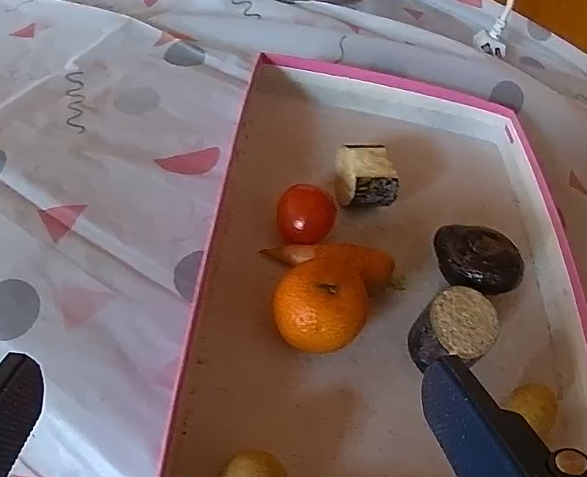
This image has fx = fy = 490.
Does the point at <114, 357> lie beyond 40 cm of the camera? No.
